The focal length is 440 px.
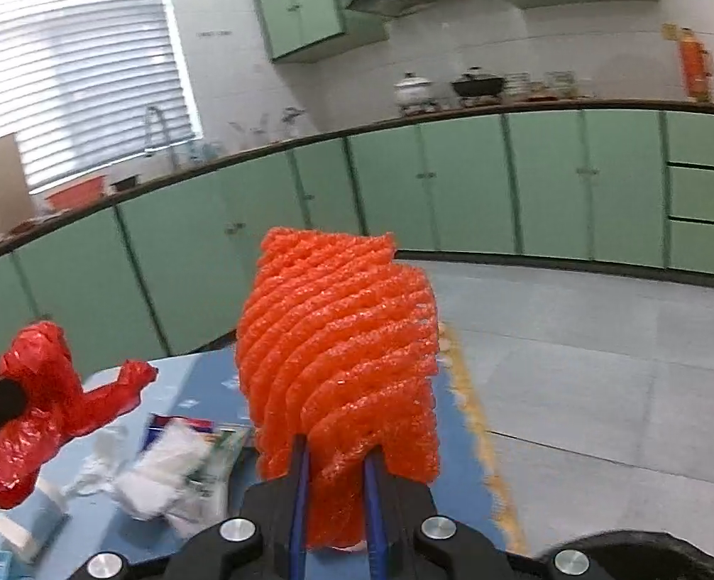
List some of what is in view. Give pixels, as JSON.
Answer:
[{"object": "orange foam fruit net", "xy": [336, 348]}]

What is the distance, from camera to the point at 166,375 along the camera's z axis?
0.562m

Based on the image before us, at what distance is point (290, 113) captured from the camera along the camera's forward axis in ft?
8.809

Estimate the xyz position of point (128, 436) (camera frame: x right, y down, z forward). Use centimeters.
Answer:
(-26.9, 16.7, 44.0)

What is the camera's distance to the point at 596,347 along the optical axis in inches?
50.81

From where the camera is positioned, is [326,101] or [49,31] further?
[326,101]

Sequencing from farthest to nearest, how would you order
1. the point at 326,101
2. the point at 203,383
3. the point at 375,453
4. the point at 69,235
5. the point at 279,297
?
the point at 326,101 > the point at 69,235 > the point at 203,383 > the point at 279,297 > the point at 375,453

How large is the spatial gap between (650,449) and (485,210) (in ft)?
4.795

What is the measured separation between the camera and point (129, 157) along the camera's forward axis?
197.2 cm

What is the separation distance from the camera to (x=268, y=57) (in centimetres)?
258.7

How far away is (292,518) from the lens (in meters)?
0.077

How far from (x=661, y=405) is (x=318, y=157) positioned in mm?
1957

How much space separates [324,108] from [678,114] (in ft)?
7.824

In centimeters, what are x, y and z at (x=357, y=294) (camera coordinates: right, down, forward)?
(0.0, 0.1, 13.0)

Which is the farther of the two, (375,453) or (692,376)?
(692,376)

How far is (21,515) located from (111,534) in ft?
0.296

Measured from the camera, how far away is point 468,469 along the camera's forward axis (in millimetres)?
319

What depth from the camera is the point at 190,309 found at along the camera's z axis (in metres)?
1.728
